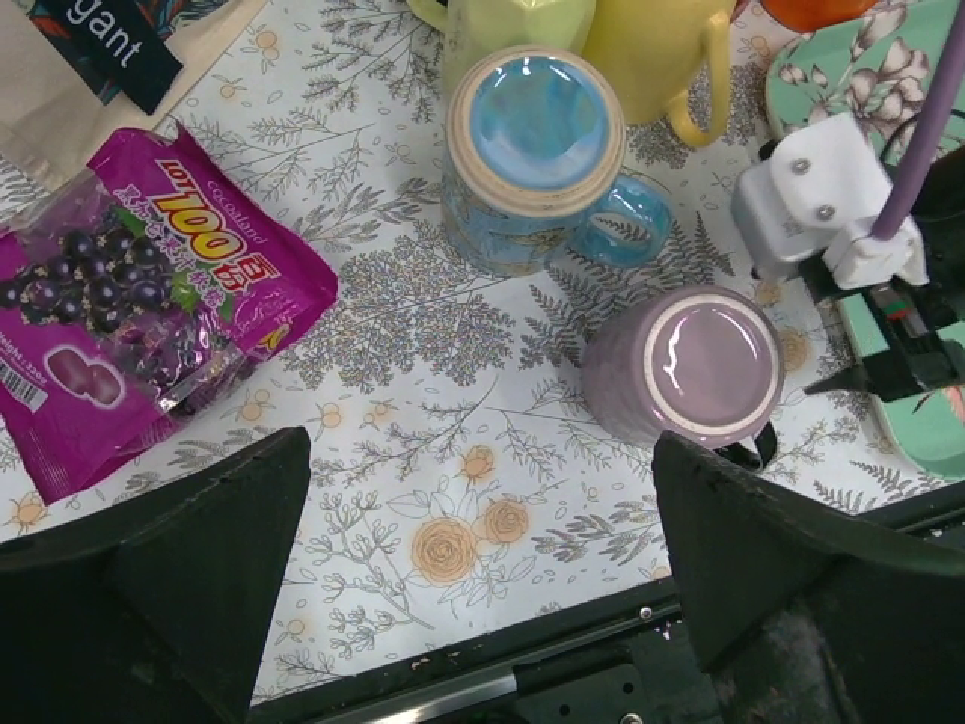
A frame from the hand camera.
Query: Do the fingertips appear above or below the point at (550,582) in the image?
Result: above
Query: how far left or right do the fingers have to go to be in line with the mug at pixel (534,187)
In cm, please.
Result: 2.3 to the right
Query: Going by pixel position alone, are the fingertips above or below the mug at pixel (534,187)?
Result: below
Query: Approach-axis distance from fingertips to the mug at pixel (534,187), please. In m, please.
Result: 0.148
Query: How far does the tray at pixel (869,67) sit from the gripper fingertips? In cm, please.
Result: 43.5
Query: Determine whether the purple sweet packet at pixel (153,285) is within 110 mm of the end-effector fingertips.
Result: no
